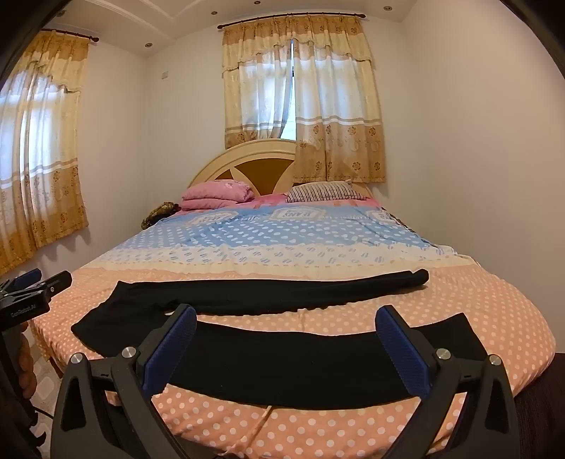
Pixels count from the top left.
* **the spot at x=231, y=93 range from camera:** 1.7 m
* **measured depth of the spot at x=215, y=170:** 2.0 m
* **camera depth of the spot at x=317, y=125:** 1.7 m
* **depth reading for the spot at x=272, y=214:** 1.2 m
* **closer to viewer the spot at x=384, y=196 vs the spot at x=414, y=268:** the spot at x=414, y=268
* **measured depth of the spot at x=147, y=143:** 1.9 m
